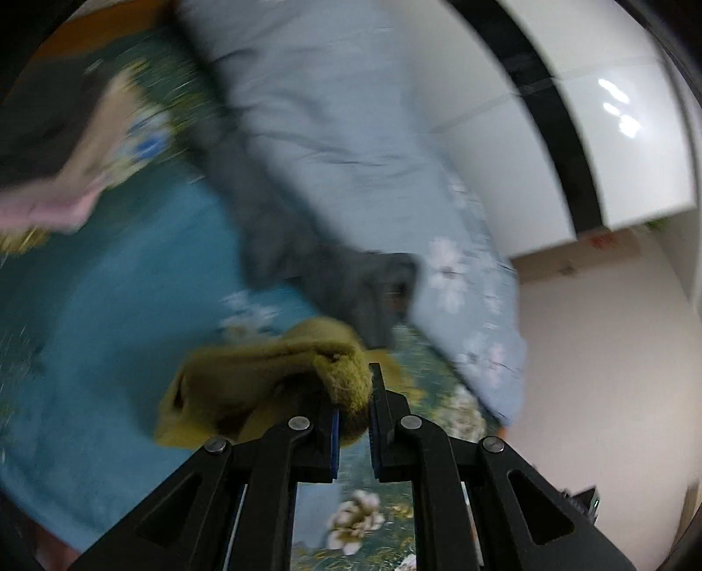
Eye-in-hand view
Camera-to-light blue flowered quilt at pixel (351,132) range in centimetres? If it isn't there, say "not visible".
52 centimeters
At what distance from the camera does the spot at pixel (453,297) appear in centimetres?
74 centimeters
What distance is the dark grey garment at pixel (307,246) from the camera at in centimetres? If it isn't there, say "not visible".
42 centimeters
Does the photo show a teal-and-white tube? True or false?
False
